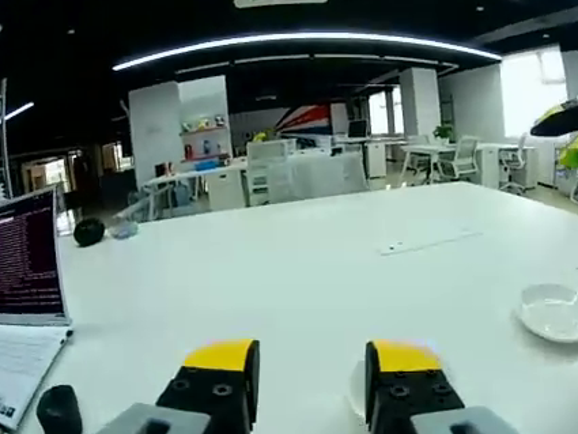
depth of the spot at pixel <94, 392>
0.26 metres
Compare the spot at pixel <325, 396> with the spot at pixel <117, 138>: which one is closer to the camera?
the spot at pixel <325, 396>
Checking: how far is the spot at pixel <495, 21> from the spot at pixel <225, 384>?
4.75 metres
